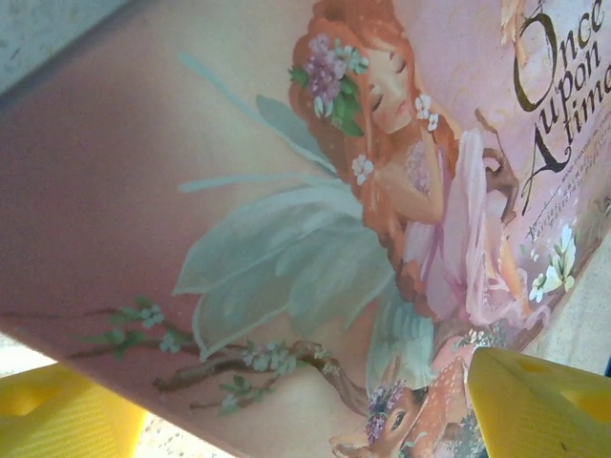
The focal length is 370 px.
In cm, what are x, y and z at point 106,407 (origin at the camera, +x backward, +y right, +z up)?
(-7.4, -4.0, -3.6)

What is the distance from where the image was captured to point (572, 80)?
0.125m

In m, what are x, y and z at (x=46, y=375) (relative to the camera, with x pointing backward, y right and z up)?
(-0.073, -0.051, -0.029)

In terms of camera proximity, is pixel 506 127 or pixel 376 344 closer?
pixel 376 344

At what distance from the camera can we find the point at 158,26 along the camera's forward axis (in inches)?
2.11

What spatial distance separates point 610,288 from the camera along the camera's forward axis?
1.578ft

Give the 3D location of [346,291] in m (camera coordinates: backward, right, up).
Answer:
(-0.081, 0.009, -0.014)

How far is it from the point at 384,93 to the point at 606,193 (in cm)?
14.4

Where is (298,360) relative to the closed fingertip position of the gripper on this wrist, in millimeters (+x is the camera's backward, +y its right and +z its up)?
(15, -3, 7)

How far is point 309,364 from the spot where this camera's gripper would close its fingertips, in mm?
14

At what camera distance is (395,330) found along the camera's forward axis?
0.305 feet

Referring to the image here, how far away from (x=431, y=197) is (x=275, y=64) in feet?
0.164

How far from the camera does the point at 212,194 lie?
0.063m

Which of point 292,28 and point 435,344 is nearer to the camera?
point 292,28

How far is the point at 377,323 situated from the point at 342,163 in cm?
3.9

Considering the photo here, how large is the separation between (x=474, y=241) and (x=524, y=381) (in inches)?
1.77

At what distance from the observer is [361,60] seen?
7.2 centimetres

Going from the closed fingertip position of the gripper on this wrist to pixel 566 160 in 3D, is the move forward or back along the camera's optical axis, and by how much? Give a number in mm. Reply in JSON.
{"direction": "forward", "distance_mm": 42}

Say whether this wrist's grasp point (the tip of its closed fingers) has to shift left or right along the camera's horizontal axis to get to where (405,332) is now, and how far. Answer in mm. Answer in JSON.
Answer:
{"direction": "right", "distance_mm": 24}

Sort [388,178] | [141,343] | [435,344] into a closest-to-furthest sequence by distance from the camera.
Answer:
[141,343] < [388,178] < [435,344]

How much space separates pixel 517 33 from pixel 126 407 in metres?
0.137

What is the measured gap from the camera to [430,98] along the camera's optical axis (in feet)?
0.285

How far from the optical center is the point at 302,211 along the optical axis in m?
0.073

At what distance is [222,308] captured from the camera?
6.8cm

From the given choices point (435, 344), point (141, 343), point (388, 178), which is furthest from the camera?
point (435, 344)

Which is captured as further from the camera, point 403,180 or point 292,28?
point 403,180

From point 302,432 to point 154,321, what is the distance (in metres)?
0.043
